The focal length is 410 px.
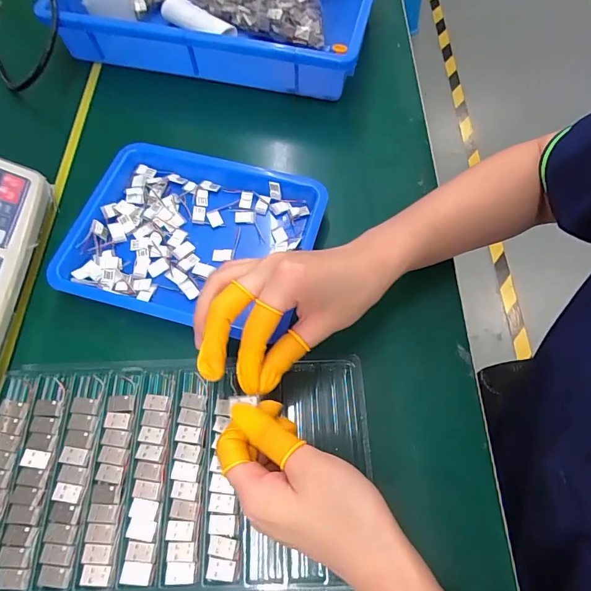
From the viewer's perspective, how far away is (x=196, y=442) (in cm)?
30.9

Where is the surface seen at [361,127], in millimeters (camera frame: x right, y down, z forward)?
(74, -189, 461)

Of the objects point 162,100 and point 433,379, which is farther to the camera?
point 162,100

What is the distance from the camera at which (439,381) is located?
13.54 inches

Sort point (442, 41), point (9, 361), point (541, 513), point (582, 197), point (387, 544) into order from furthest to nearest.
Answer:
point (442, 41), point (9, 361), point (582, 197), point (541, 513), point (387, 544)

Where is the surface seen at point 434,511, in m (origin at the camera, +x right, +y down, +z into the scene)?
(0.101, 0.158, 0.298)

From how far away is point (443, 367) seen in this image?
1.144 feet

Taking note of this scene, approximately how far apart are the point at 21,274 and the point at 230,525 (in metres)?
0.27

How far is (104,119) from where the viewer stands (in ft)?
1.70

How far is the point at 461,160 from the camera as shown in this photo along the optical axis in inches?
56.63

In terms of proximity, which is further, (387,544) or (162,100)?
(162,100)

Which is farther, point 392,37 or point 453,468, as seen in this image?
point 392,37

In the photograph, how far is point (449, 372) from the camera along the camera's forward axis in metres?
0.34

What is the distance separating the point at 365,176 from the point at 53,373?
1.127 feet

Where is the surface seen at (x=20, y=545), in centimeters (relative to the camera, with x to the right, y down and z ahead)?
(-18.9, 17.2, 28.1)

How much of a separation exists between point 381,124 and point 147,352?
0.35m

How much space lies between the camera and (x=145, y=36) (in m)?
0.44

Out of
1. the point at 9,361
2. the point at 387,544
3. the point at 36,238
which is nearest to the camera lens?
the point at 387,544

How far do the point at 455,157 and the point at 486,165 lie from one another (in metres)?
1.21

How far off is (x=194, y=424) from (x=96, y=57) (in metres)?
0.46

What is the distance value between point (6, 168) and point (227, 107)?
24.9 cm

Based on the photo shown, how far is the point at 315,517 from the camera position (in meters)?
0.21

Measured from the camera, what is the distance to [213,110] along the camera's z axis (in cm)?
50.5
